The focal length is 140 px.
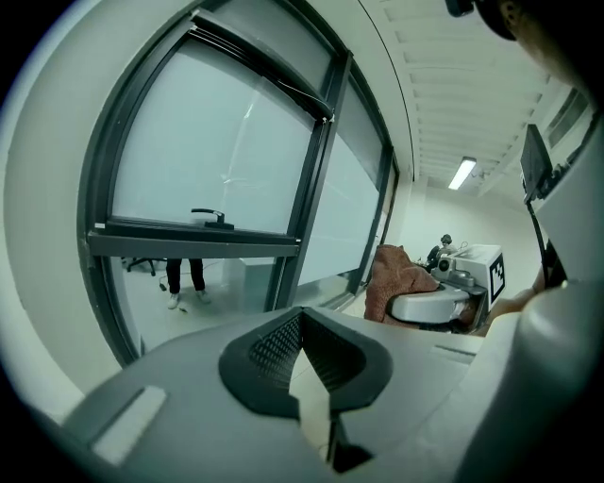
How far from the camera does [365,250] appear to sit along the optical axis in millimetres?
2191

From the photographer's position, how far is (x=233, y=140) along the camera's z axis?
47.5 cm

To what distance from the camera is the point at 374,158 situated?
1.64 metres

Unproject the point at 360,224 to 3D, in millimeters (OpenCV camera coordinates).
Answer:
(745, -202, 1738)

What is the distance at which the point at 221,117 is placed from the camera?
0.41 m

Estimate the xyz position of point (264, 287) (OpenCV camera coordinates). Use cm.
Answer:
(-27.0, 33.9, 96.6)

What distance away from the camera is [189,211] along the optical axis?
436 mm

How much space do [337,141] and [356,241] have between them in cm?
120.7

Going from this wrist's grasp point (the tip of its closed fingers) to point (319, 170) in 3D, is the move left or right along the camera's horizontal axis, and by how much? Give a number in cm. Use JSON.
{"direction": "right", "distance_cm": 8.8}

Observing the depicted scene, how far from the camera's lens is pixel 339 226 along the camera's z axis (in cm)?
131.7

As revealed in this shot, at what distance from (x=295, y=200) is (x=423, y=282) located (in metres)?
0.75

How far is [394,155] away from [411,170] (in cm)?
93.3

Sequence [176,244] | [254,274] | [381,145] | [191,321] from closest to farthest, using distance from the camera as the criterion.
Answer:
[176,244] < [254,274] < [191,321] < [381,145]

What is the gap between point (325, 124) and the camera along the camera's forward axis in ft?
2.36

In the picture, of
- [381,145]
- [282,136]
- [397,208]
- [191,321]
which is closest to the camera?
[282,136]

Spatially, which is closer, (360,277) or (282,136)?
(282,136)

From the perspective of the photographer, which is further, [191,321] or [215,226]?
[191,321]

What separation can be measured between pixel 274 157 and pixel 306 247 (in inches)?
20.97

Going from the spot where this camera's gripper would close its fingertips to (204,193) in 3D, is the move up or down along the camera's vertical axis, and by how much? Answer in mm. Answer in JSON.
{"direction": "up", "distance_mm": 227}

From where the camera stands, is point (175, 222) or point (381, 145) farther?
point (381, 145)

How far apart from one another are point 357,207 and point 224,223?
139.8cm

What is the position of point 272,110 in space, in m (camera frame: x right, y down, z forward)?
(-0.147, -0.626, 0.541)

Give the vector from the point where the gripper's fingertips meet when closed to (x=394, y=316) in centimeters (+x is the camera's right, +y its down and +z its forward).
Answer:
(8.9, 2.8, 1.5)

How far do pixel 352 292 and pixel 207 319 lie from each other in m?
2.16

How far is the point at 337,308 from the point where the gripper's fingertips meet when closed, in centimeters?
195.4

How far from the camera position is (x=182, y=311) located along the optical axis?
108.0 centimetres

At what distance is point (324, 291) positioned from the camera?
1.69m
